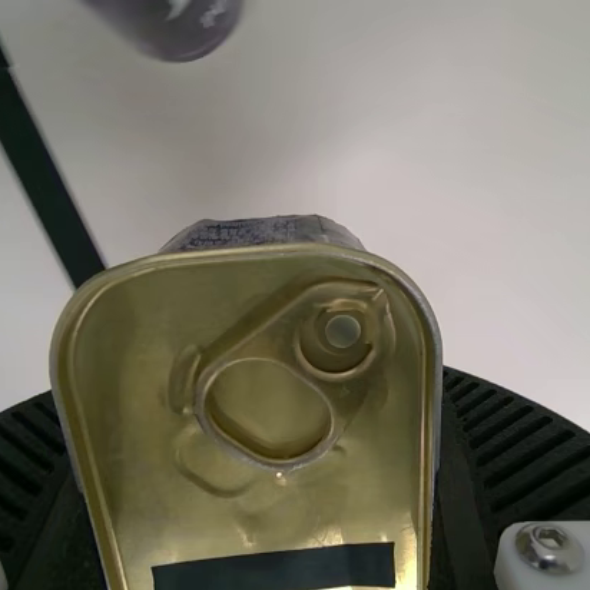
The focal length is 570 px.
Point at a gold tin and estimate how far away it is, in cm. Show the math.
Location: (247, 393)
Opposite edges: (75, 465), (434, 465)
Span in the image = 434 - 75 = 359 px
Physical span ≈ 5.3 cm
Depth = focal length × physical span / span in the image = 570 × 5.3 / 359 = 8.4 cm
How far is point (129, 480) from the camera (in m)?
0.083
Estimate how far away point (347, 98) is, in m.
0.228
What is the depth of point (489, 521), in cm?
7.3
